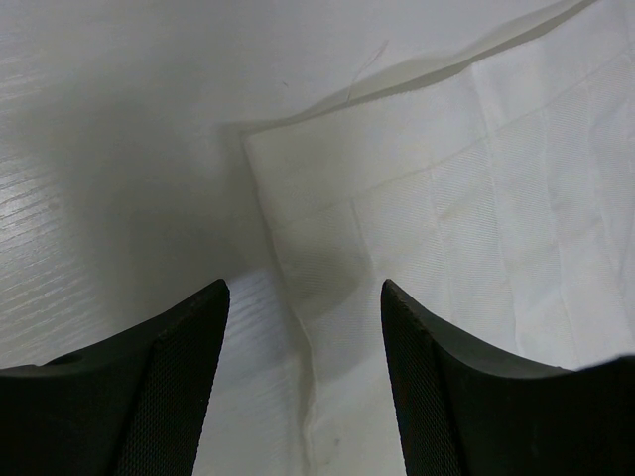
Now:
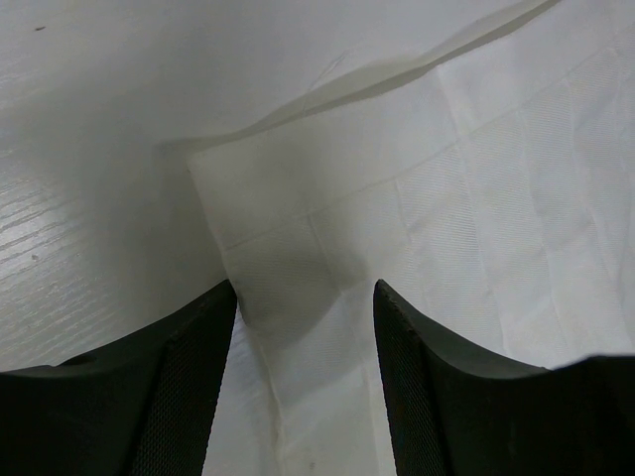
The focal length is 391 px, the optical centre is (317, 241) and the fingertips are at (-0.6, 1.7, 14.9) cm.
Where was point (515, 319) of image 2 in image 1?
[527, 309]
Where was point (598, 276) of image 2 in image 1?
[604, 271]
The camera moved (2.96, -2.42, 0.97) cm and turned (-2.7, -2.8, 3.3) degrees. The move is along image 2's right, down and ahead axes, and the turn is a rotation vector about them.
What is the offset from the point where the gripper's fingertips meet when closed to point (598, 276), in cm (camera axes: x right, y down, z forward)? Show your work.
In image 1: (604, 271)
Lens distortion: small
Corrected for the turn = (604, 271) rotated by (2.7, 2.8, -3.3) degrees = (635, 236)
Shift in y = 236 - 276 = -40 px
Pixels from centre = 236 - 241 = -5 px
Depth = (focal length * move down - pixels from centre * move ahead) / shift = (391 * (-2.42) - (-5) * 0.97) / (-40) = (-946.22 - (-4.85)) / (-40) = -941.37 / (-40) = 23.5 cm
Right of the camera: about 17.1 cm
Down from the camera: about 2.1 cm
From the fingertips = (right, down, depth) - fingertips = (17.1, 2.1, 23.5) - (-0.6, 1.7, 14.9) = (17.7, 0.4, 8.6) cm
Between the fingers? no
